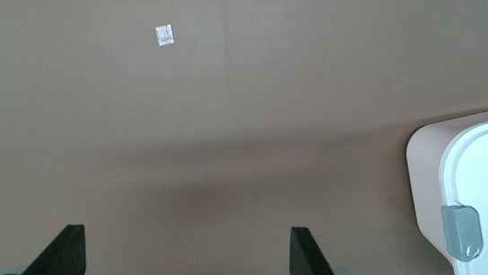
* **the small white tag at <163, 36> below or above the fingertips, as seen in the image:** above
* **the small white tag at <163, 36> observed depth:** 52.6cm
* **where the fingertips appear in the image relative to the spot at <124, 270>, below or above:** above
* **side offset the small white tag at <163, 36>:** 6.2cm to the left
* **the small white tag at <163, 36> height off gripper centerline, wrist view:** 13.0cm up
